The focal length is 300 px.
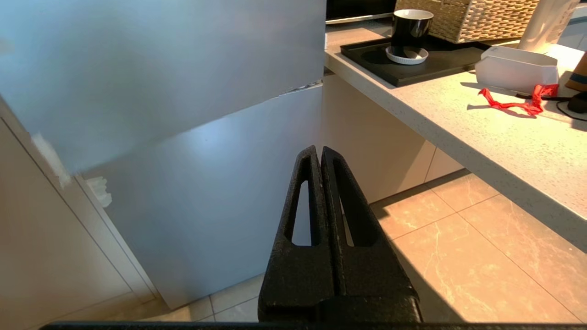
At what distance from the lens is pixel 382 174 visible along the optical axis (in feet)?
4.21

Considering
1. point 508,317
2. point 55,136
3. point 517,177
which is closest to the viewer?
point 517,177

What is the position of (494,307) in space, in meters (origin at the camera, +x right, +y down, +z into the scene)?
(0.731, 0.539, 1.100)

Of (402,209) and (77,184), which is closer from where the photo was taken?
(77,184)

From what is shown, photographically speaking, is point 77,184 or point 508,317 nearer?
point 77,184

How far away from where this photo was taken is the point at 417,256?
1.26 m

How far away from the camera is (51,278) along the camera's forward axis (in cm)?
90.7

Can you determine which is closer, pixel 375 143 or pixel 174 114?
pixel 174 114

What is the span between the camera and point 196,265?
101.1 centimetres

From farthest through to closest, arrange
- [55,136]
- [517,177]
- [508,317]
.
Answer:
[508,317], [55,136], [517,177]

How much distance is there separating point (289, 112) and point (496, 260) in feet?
3.66

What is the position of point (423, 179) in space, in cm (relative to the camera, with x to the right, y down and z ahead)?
(60.7, 8.0, 143.1)

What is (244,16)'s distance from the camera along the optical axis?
61.3 centimetres

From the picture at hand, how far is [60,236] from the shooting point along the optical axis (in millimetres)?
834

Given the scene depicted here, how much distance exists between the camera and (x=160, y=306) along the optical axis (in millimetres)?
1131

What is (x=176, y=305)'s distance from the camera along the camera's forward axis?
43.75 inches

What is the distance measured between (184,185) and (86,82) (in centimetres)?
32.8

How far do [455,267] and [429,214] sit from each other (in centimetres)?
27.7

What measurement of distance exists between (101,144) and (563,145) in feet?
2.83

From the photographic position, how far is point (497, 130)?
51.0cm

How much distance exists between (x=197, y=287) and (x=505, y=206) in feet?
4.79

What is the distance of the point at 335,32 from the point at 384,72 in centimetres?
35.3

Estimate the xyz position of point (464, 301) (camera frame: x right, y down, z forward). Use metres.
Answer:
(0.630, 0.523, 1.114)
